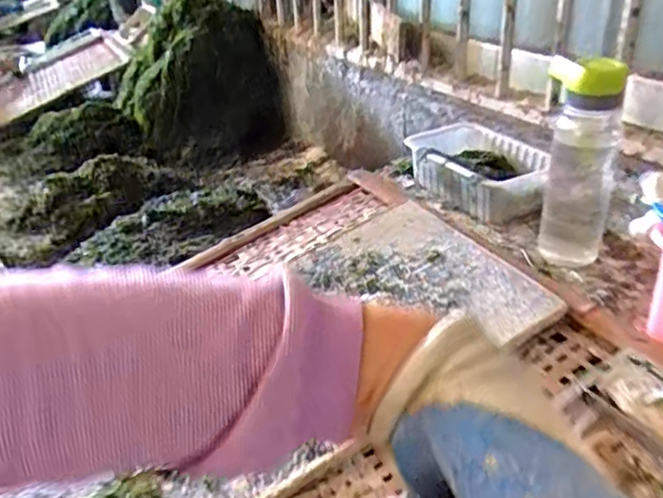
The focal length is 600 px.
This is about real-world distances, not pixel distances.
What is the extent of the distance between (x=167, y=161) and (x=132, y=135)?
365 millimetres

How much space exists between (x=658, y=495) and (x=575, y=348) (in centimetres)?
18.3

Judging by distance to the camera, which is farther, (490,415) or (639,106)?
(639,106)

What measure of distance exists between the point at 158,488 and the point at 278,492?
133mm

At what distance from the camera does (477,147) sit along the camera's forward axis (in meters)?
1.160

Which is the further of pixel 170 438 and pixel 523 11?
pixel 523 11

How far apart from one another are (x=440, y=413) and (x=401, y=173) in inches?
39.14

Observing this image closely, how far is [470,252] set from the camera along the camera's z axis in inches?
32.36

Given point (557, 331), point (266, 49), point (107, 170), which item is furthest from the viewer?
point (266, 49)

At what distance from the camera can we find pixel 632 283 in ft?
2.844

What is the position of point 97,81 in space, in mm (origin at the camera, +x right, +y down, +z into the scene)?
(-947, -678, 2441)

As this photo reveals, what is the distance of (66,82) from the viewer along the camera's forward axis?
8.133 ft

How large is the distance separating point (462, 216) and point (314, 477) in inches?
22.10

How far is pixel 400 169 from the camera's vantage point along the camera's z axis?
1.206 metres

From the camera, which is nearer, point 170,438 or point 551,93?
point 170,438

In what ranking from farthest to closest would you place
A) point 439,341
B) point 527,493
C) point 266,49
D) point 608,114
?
point 266,49, point 608,114, point 439,341, point 527,493

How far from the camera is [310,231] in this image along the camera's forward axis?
1.044 metres

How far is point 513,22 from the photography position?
106.9cm

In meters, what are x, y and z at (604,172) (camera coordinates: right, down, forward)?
(0.370, -0.103, 0.818)

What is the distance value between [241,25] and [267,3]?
0.381 feet

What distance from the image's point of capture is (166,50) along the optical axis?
6.105 ft

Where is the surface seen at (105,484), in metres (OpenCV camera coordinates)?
(-0.246, 0.257, 0.658)

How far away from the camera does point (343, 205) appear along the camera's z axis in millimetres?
1074
